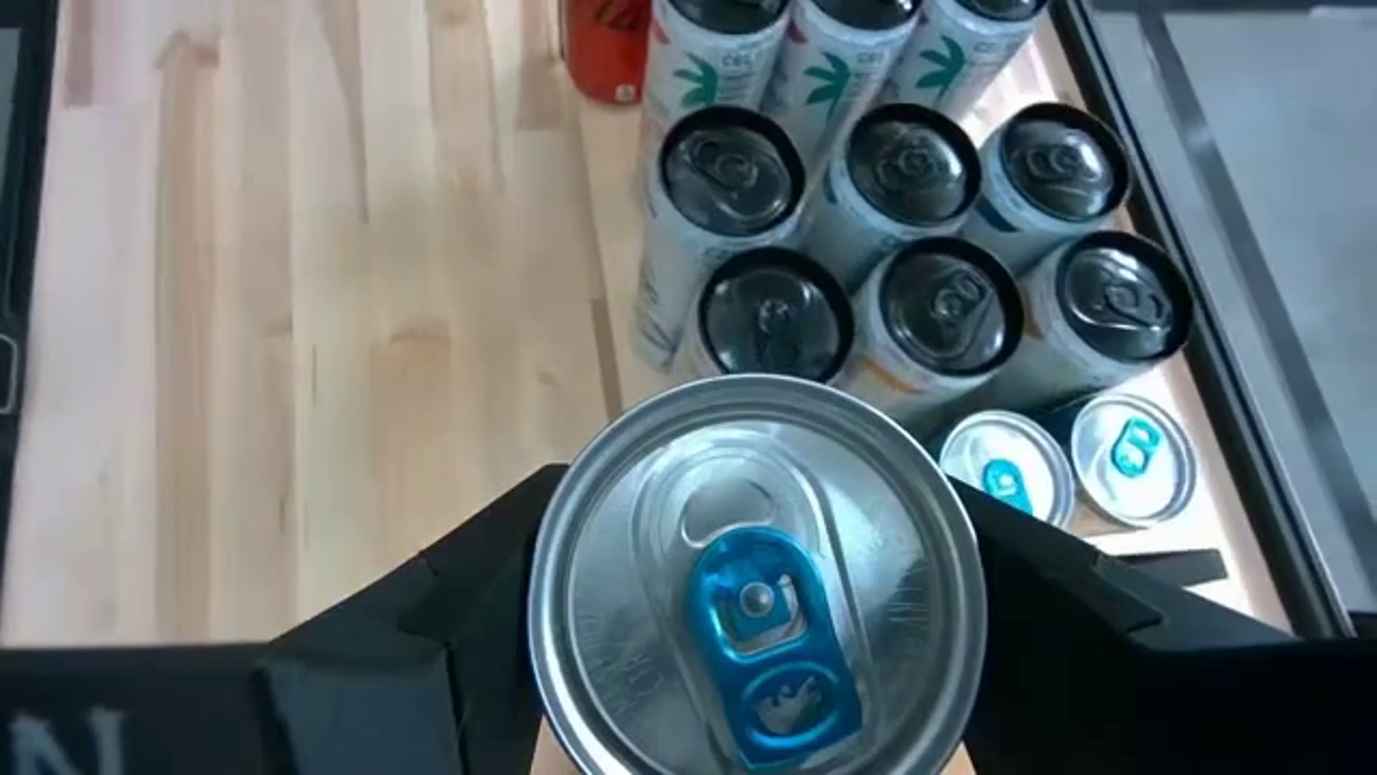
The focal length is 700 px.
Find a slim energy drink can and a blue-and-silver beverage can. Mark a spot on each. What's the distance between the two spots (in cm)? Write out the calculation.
Slim energy drink can: at (724, 179), depth ~ 24.8 cm
Blue-and-silver beverage can: at (1055, 192), depth ~ 26.6 cm
Difference across the image ~ 12.8 cm
Depth difference = 26.6 - 24.8 = 1.8 cm
Straight-line distance = sqrt(difference across the image**2 + depth difference**2) = sqrt(12.8**2 + 1.8**2) = 12.9 cm
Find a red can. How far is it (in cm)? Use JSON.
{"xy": [590, 41], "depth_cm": 39.0}
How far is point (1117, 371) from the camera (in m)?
0.251
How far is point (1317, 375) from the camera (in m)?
1.533
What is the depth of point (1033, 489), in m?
0.249
